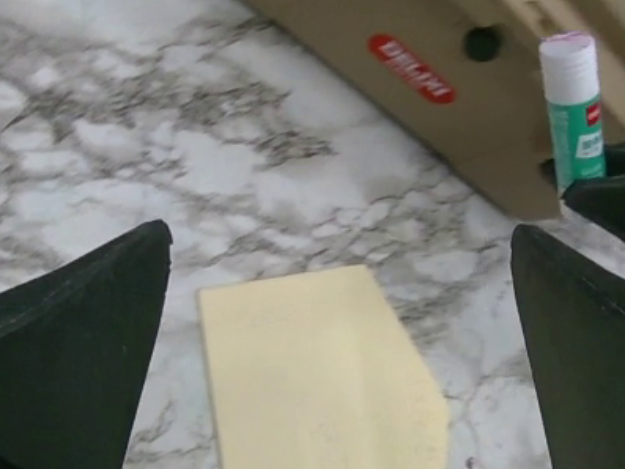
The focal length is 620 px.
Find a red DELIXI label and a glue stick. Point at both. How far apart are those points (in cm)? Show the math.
Red DELIXI label: pixel (395, 57), depth ≈ 43.7 cm
Glue stick: pixel (570, 66), depth ≈ 21.9 cm
Difference in the image plane ≈ 6.5 cm
Depth difference = 43.7 - 21.9 = 21.8 cm
Distance = sqrt(difference in the image plane^2 + depth difference^2) = sqrt(6.5^2 + 21.8^2) = 22.7 cm
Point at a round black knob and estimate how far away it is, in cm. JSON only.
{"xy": [482, 43], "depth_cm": 38.7}
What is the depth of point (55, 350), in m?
0.095
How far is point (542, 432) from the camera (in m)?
0.530
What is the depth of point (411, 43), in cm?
41.8
